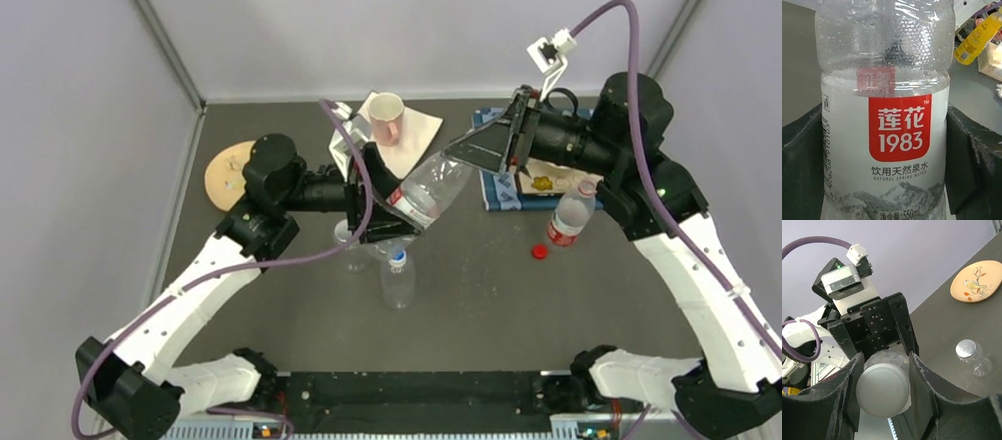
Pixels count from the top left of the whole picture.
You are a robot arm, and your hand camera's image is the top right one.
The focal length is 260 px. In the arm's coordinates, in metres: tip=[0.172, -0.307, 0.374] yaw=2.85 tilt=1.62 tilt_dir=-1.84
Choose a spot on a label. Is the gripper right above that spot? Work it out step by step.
Label: pixel (898, 128)
Spot straight below the gripper: (885, 105)
Gap right in the image ≈ -0.007 m (measured parallel to the ground, though from here the point appears right of the landing spot)
Gap up in the image ≈ -0.038 m
Image right, in the arm's axes = (cos(yaw), sin(yaw)) = (cos(2.85), sin(2.85)) = (-0.958, 0.287)
Image up, in the arm's axes = (-sin(yaw), cos(yaw)) = (-0.287, -0.958)
Move = gap right * image right + gap up * image up = -0.007 * (-0.958, 0.287) + (-0.038) * (-0.287, -0.958) = (0.018, 0.034) m
Goal = tip + move = (0.172, -0.307) + (0.018, 0.034) = (0.190, -0.273) m
Distance to move = sqrt(0.018^2 + 0.034^2) = 0.038 m
Lined up (within 0.02 m)? 0.038 >= 0.02, so no
